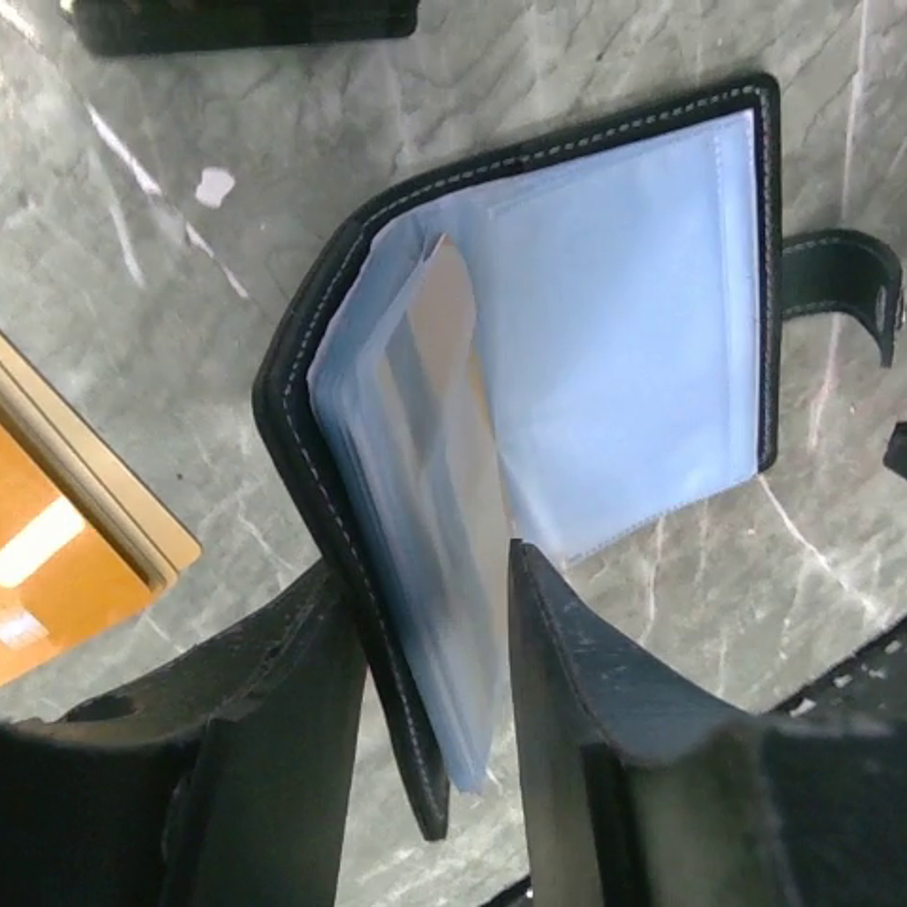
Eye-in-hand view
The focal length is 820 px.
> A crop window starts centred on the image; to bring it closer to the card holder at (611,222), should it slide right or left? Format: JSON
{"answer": "right"}
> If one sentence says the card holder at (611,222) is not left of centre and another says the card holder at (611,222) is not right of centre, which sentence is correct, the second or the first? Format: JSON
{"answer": "the first"}
